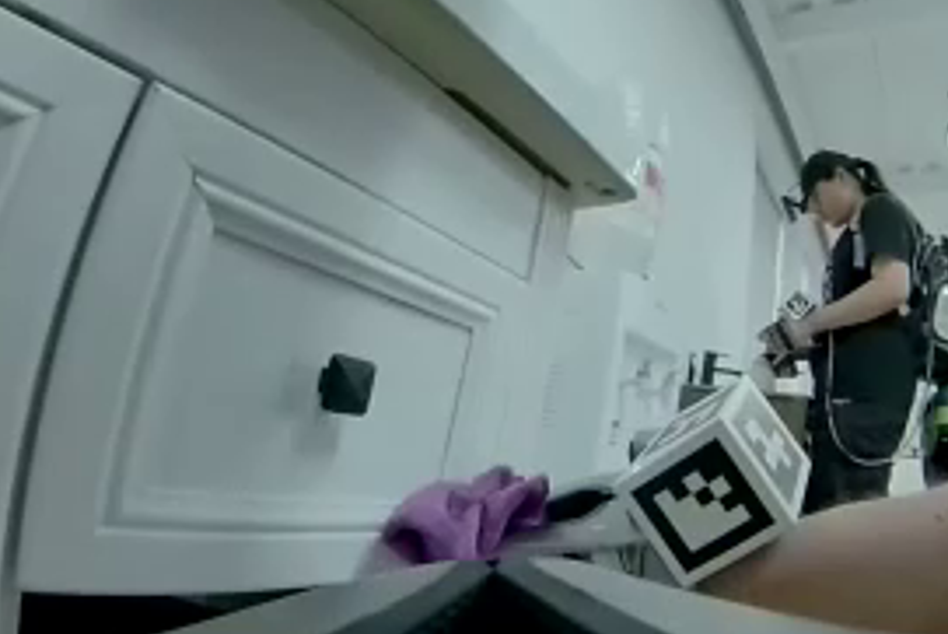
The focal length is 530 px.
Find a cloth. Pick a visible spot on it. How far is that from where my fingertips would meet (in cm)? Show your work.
Where the fingertips would meet: pixel (524, 550), depth: about 11.0 cm
Cloth: pixel (453, 523), depth: about 29.9 cm
Ahead = object depth - fingertip depth = 29.9 - 11.0 = 18.9 cm
Right of the fingertips: about -2.9 cm
Down from the fingertips: about 7.4 cm
Straight-line distance = sqrt(ahead^2 + right^2 + down^2) = sqrt(18.9^2 + (-2.9)^2 + 7.4^2) = 20.5 cm
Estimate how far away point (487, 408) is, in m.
0.379
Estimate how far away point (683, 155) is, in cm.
192.3
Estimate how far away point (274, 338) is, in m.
0.255
